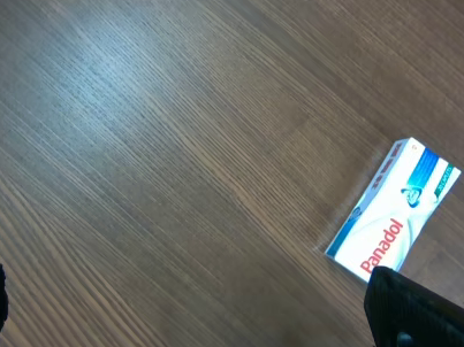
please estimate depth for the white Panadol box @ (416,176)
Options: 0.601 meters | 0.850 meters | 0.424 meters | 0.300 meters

0.300 meters

